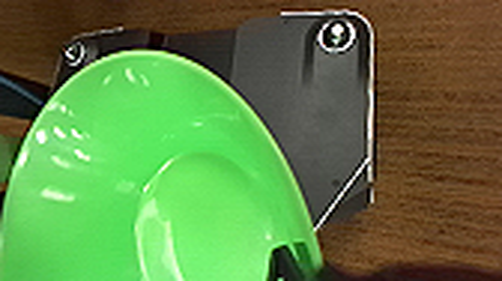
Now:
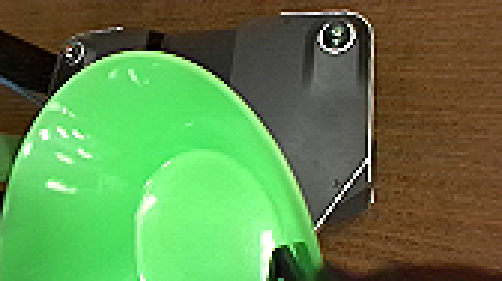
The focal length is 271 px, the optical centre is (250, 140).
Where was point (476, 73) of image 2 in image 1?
[478, 34]
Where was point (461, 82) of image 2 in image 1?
[463, 43]
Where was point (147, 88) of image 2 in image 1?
moved
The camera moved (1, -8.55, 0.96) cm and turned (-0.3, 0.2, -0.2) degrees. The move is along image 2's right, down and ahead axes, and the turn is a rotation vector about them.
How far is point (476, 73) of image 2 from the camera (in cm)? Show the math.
Same point in image 1: (478, 34)
Lens distortion: small
Without the rotation = (478, 34) rotated by (0.3, -0.2, 0.2) degrees = (477, 33)
Disparity in y = 33 − 73 = -40 px
Pixels from centre = 33 − 140 = -107 px
Depth = (focal length × move down − pixels from centre × move ahead) / disparity = (271 × (-8.55) − (-107) × 0.96) / (-40) = (-2317.05 − (-102.72)) / (-40) = -2214.33 / (-40) = 55.4 cm
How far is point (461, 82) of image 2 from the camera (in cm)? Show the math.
Same point in image 1: (463, 43)
Lens distortion: small
Without the rotation = (463, 43) rotated by (0.3, -0.2, 0.2) degrees = (462, 42)
Disparity in y = 42 − 82 = -40 px
Pixels from centre = 42 − 140 = -98 px
Depth = (focal length × move down − pixels from centre × move ahead) / disparity = (271 × (-8.55) − (-98) × 0.96) / (-40) = (-2317.05 − (-94.08)) / (-40) = -2222.97 / (-40) = 55.6 cm
